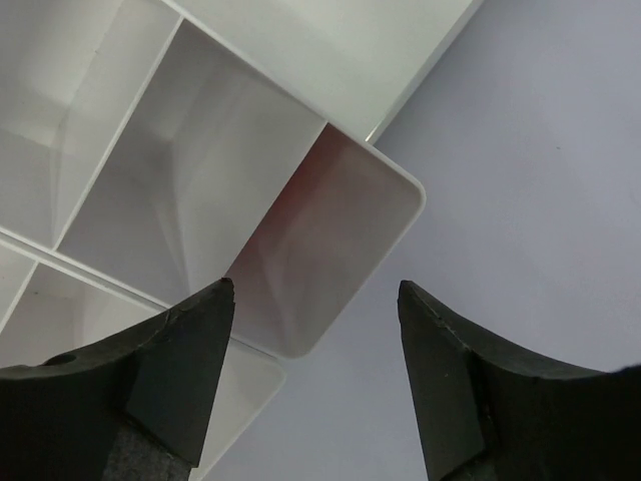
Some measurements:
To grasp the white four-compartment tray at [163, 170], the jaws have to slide left.
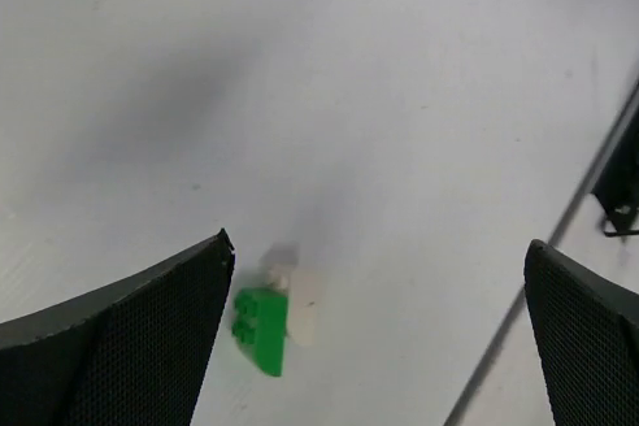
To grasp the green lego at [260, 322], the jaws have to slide left.
